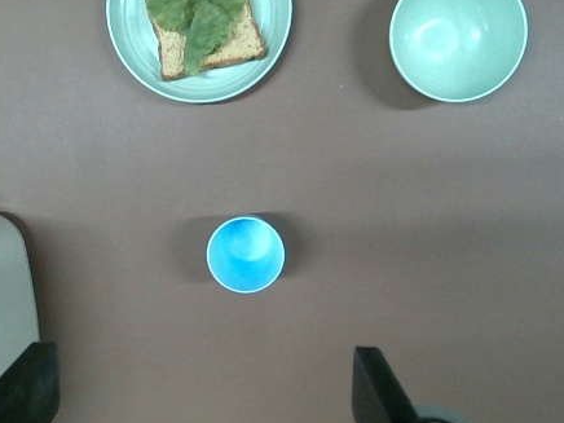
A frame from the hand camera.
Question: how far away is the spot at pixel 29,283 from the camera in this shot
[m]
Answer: Somewhere near 0.552 metres.

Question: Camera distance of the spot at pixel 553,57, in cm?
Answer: 56.5 centimetres.

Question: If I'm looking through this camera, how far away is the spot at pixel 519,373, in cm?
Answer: About 61.8 centimetres.

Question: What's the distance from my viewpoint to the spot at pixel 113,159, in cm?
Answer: It's 56.1 centimetres away.

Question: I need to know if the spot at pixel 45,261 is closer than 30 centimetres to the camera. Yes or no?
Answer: no

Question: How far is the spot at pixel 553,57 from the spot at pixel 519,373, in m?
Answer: Straight line: 0.362 metres.

